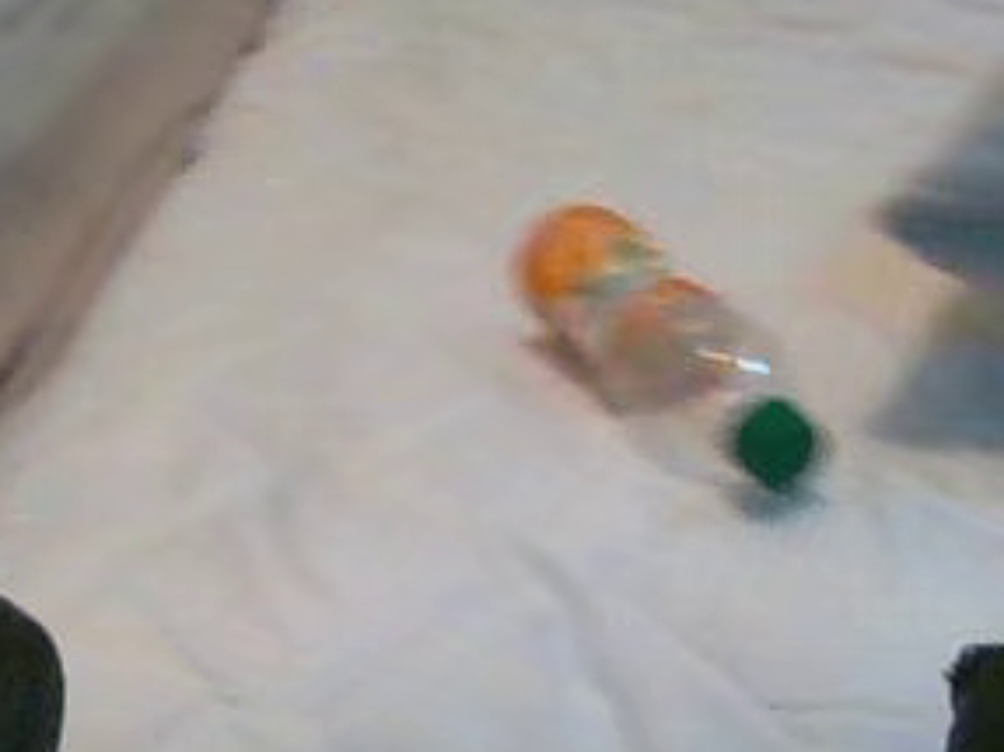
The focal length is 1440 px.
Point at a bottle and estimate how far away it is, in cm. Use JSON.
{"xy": [683, 362], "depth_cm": 54.0}
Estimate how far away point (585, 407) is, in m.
0.58
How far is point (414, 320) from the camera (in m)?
0.68
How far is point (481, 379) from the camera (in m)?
0.62
